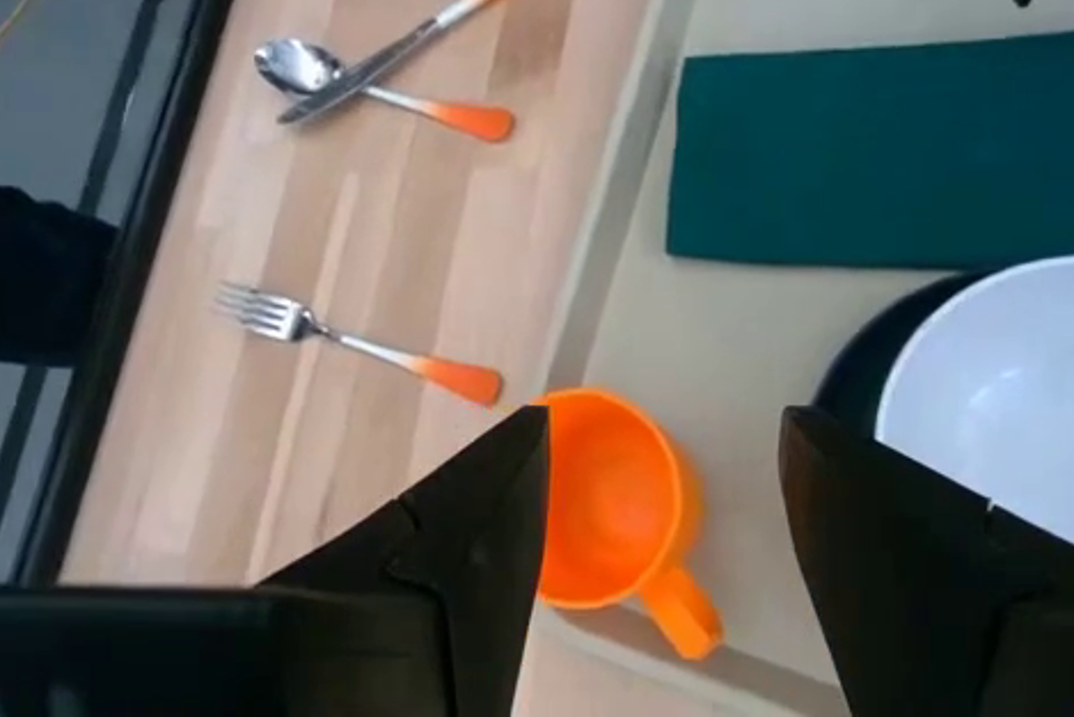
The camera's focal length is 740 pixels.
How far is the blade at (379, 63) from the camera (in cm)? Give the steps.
True size ≈ 12.9 cm
Opposite edges: (282, 122), (439, 28)
Apparent size = sqrt((439 - 282)^2 + (122 - 28)^2) = 183 px
Depth = focal length * true size / apparent size = 740 * 12.9 / 183 = 52.2 cm
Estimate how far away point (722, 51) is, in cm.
43.7
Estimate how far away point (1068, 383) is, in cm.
29.8
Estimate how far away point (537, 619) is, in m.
0.372
